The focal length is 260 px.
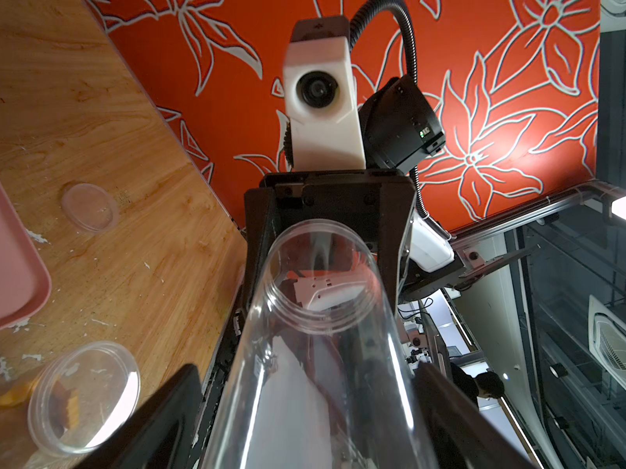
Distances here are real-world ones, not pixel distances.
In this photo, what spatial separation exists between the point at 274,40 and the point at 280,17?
42 mm

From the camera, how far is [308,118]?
6.37 inches

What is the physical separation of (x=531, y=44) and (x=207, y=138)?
2.570 ft

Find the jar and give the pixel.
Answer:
(314, 365)

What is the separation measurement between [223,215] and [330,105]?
1.845 feet

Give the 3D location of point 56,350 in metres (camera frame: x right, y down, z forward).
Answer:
(-0.264, 0.112, 0.263)

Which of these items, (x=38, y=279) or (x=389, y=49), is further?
(x=389, y=49)

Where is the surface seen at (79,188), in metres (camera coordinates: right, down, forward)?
(-0.316, -0.058, 0.341)

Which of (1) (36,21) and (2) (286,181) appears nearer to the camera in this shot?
(2) (286,181)

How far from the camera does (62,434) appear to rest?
15.9cm

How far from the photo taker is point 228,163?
715mm

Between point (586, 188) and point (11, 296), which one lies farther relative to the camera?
point (586, 188)

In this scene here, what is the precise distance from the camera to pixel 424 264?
451 mm

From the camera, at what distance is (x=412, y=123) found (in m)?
0.204

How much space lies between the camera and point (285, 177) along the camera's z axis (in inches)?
7.21

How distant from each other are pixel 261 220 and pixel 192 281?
1.248 ft

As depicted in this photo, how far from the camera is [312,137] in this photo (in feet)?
0.570

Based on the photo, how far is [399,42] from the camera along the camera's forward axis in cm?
58.2
